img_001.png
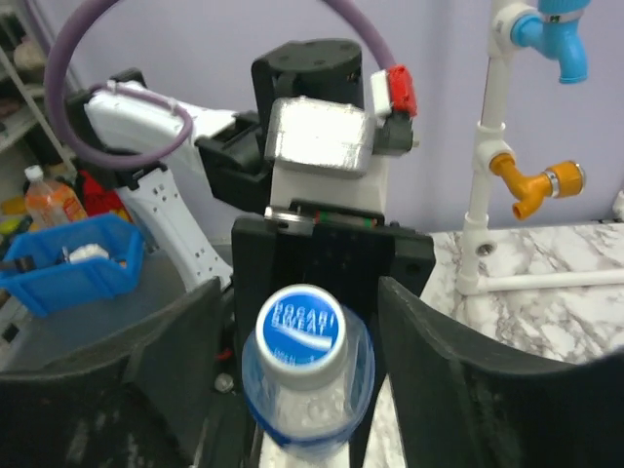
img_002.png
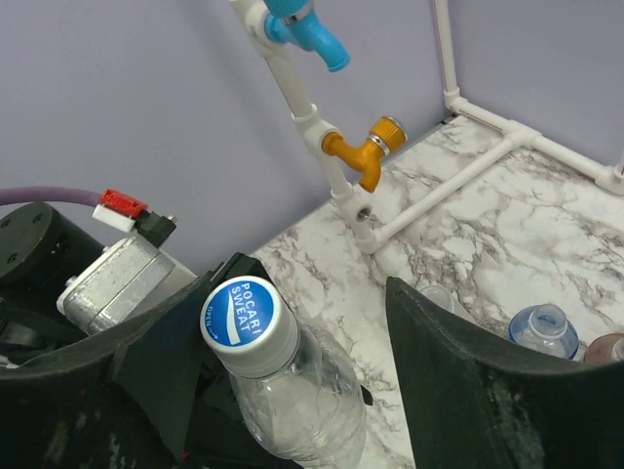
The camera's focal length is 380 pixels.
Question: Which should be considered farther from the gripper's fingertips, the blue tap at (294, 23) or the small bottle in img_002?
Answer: The small bottle.

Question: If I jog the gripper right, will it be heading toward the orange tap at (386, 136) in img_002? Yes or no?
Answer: Yes.

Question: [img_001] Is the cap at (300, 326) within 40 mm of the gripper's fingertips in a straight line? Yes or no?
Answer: Yes.

